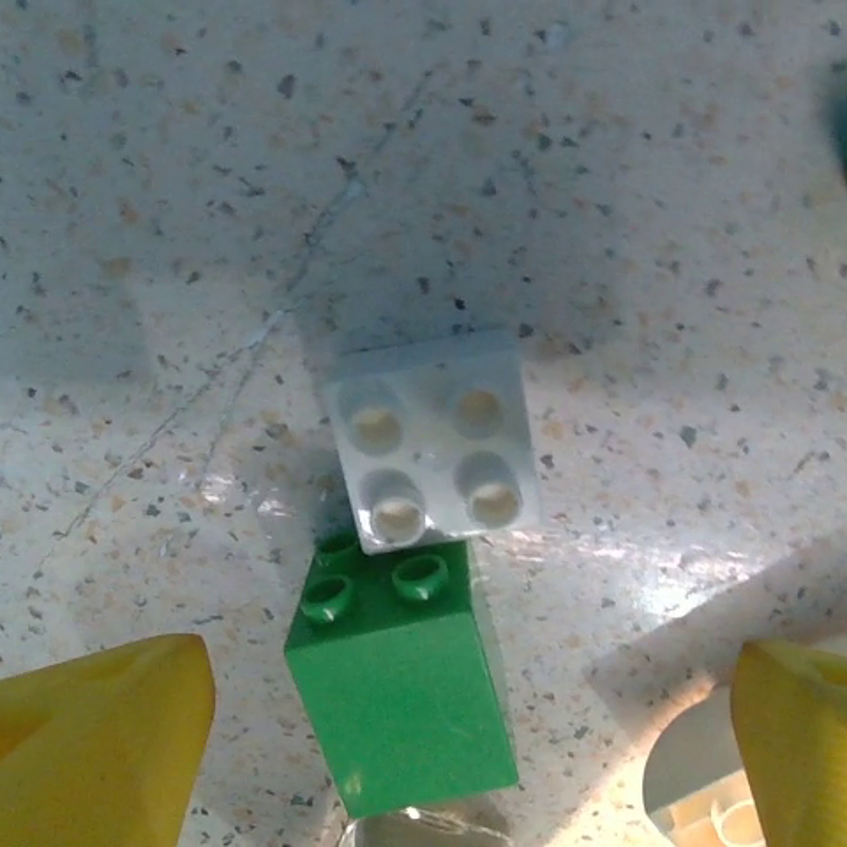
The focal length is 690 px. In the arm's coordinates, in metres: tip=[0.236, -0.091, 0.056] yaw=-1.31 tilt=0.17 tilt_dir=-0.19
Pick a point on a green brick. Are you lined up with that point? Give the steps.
Green brick: at (399, 682)
Spot straight below the gripper: (462, 602)
Error right in the image ≈ -0.011 m
Error up in the image ≈ -0.014 m
Image right, in the arm's axes = (cos(yaw), sin(yaw)) = (cos(-1.31), sin(-1.31)) = (0.258, -0.966)
Image up, in the arm's axes = (-sin(yaw), cos(yaw)) = (0.966, 0.258)
Move = error right × image right + error up × image up = -0.011 × (0.258, -0.966) + (-0.014) × (0.966, 0.258) = (-0.016, 0.007) m
Target = tip + move = (0.236, -0.091) + (-0.016, 0.007) = (0.220, -0.084) m
Distance to move = √((-0.016)² + 0.007²) = 0.017 m
Lined up (within 0.02 m)? 0.017 < 0.02, so yes
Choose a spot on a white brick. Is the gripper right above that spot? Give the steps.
White brick: at (429, 436)
Spot straight below the gripper: (462, 602)
Error right in the image ≈ -0.005 m
Error up in the image ≈ 0.025 m
Image right, in the arm's axes = (cos(yaw), sin(yaw)) = (cos(-1.31), sin(-1.31)) = (0.258, -0.966)
Image up, in the arm's axes = (-sin(yaw), cos(yaw)) = (0.966, 0.258)
Move = error right × image right + error up × image up = -0.005 × (0.258, -0.966) + 0.025 × (0.966, 0.258) = (0.023, 0.011) m
Target = tip + move = (0.236, -0.091) + (0.023, 0.011) = (0.259, -0.080) m
Distance to move = √(0.023² + 0.011²) = 0.025 m
Lined up (within 0.02 m)? 0.025 ≥ 0.02, so no
